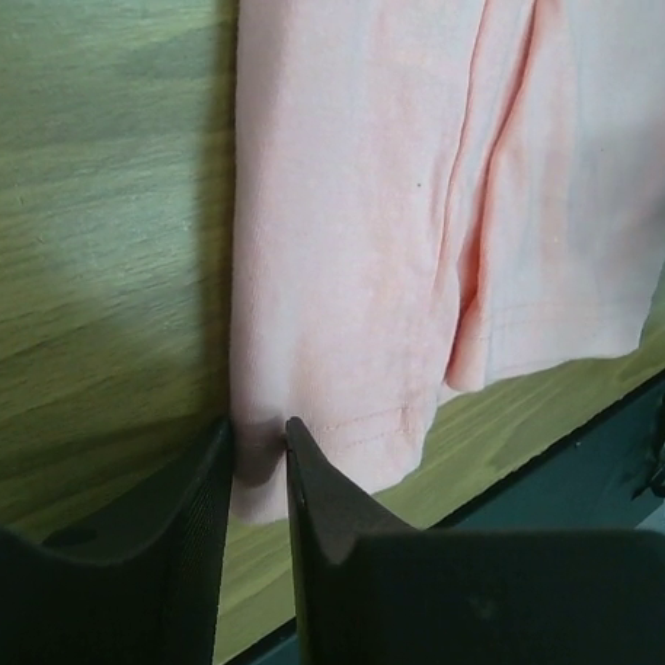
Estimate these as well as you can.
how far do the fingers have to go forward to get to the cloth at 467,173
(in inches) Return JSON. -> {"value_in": 2.6}
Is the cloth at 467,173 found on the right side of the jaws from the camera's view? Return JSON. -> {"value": true}
